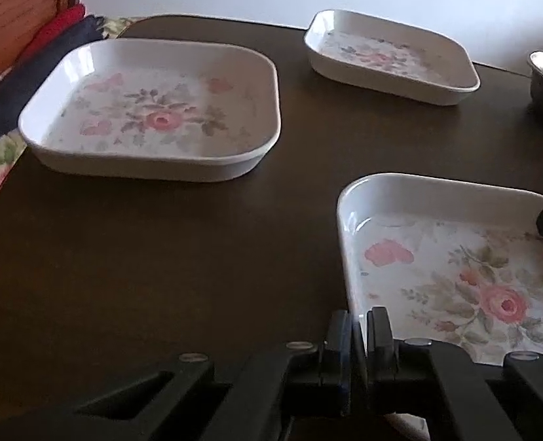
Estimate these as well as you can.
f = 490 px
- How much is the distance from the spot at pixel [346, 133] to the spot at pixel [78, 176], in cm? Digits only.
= 16.2
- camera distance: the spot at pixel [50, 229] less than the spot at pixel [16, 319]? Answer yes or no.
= no
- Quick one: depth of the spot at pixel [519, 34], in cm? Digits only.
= 183.2
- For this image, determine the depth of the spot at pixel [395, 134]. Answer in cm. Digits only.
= 30.5
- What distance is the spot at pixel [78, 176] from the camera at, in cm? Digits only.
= 23.9
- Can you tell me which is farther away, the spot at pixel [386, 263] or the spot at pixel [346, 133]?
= spot at pixel [346, 133]
